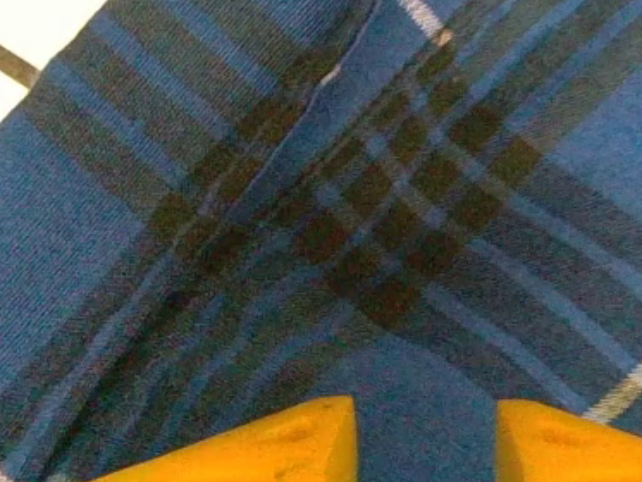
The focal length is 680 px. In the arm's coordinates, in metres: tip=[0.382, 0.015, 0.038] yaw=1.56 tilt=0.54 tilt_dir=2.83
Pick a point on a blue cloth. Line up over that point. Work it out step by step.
Blue cloth: at (541, 85)
Spot straight below the gripper: (404, 401)
Error right in the picture ≈ 0.022 m
Error up in the picture ≈ 0.051 m
Picture right, in the arm's axes = (cos(yaw), sin(yaw)) = (cos(1.56), sin(1.56)) = (0.011, 1.000)
Picture up, in the arm's axes = (-sin(yaw), cos(yaw)) = (-1.000, 0.011)
Move = error right × picture right + error up × picture up = 0.022 × (0.011, 1.000) + 0.051 × (-1.000, 0.011) = (-0.051, 0.023) m
New position = tip + move = (0.382, 0.015) + (-0.051, 0.023) = (0.331, 0.038) m
Length of the move = √((-0.051)² + 0.023²) = 0.056 m
Lined up already (within 0.02 m)? 0.056 ≥ 0.02, so no
